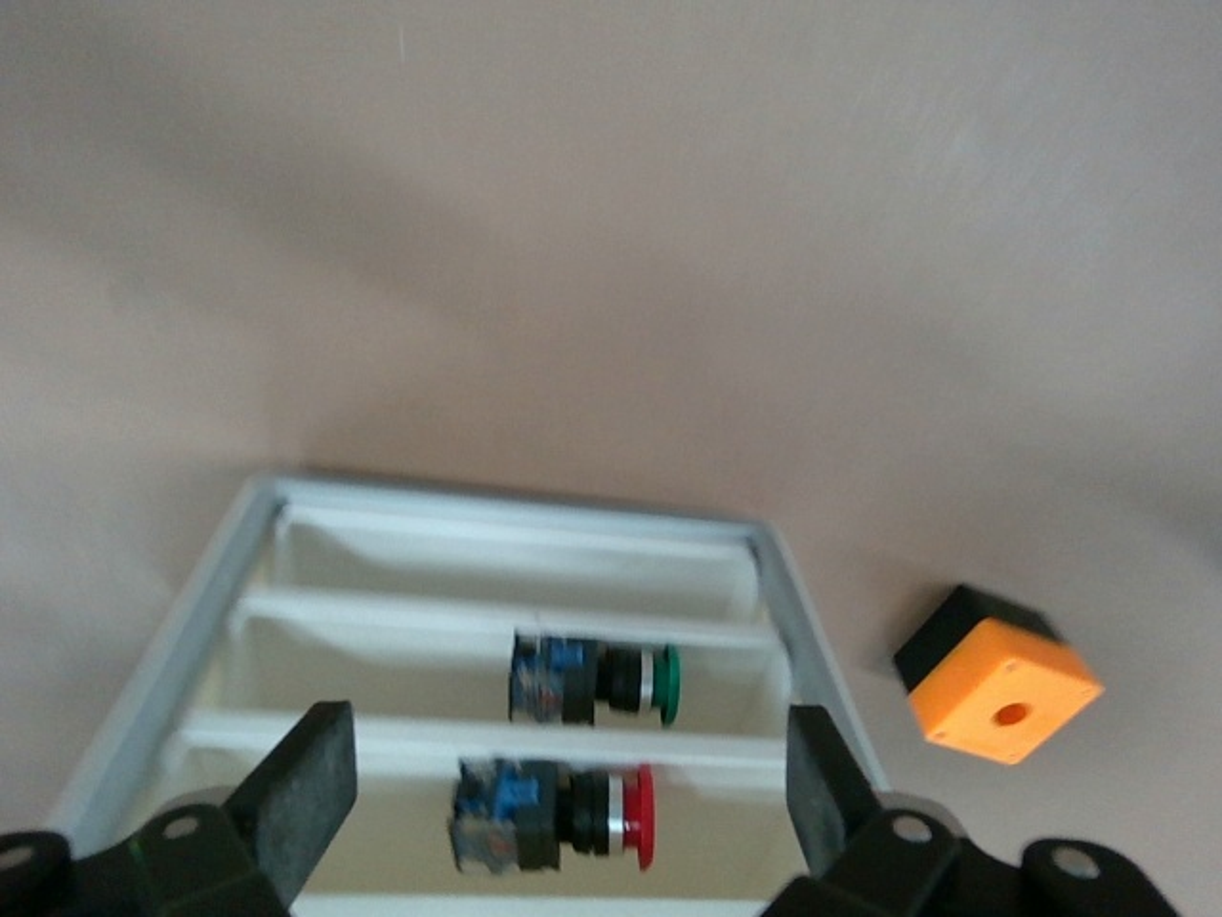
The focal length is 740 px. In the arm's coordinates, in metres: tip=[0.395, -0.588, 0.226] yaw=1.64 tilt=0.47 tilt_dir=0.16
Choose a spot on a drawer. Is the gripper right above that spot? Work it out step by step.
Drawer: at (440, 566)
Where the gripper would land: (572, 344)
Error right in the picture: about -0.077 m
Error up in the picture: about -0.116 m
Picture right, in the arm's axes = (cos(yaw), sin(yaw)) = (cos(1.64), sin(1.64)) = (-0.069, 0.998)
Picture up, in the arm's axes = (-sin(yaw), cos(yaw)) = (-0.998, -0.069)
Move = error right * picture right + error up * picture up = -0.077 * (-0.069, 0.998) + (-0.116) * (-0.998, -0.069) = (0.121, -0.069) m
New position = tip + move = (0.395, -0.588) + (0.121, -0.069) = (0.516, -0.657) m
Length of the move = sqrt(0.121^2 + (-0.069)^2) = 0.139 m
Lined up (within 0.02 m)? 0.139 >= 0.02, so no
